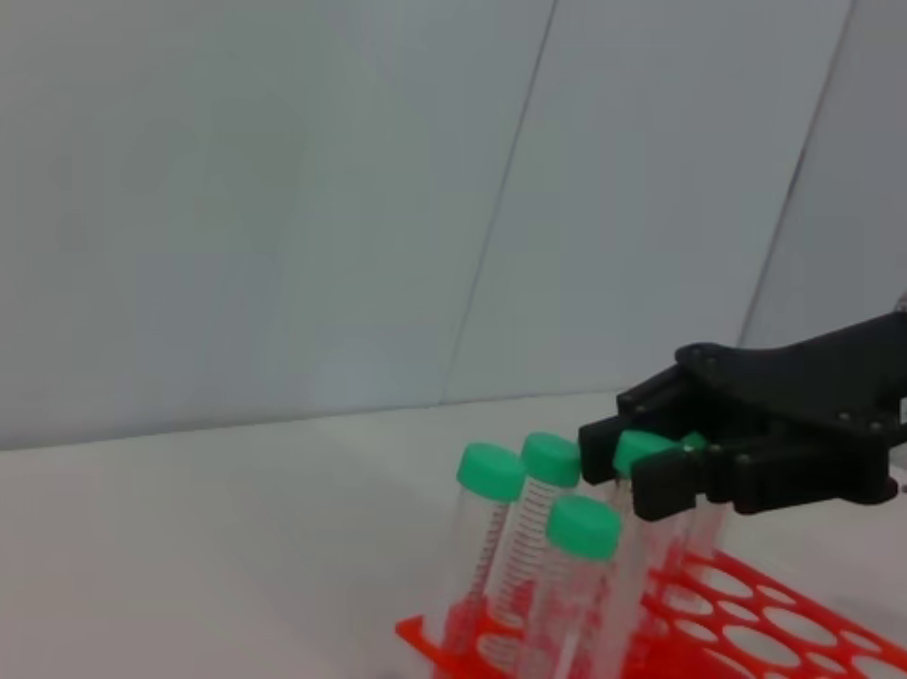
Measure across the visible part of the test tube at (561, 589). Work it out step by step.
Physical span ≈ 1.8 cm
Edges: (538, 584), (596, 597)
Apparent span = √((596 - 538)² + (597 - 584)²) = 59 px
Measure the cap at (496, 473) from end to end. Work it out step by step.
Physical span ≈ 2.1 cm
Edges: (460, 461), (523, 482)
Apparent span = √((523 - 460)² + (482 - 461)²) = 66 px
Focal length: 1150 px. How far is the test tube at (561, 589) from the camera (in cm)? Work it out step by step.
Depth = focal length × physical span / apparent span = 1150 × 1.8 / 59 = 35.1 cm
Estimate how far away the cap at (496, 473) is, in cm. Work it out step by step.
Depth = focal length × physical span / apparent span = 1150 × 2.1 / 66 = 36.6 cm
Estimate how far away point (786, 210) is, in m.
1.003
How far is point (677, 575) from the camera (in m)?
0.484
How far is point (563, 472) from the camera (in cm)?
40.0
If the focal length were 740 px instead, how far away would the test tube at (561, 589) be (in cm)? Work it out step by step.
Depth = focal length × physical span / apparent span = 740 × 1.8 / 59 = 22.6 cm
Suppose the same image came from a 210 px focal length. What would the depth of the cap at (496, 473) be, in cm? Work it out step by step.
Depth = focal length × physical span / apparent span = 210 × 2.1 / 66 = 6.7 cm
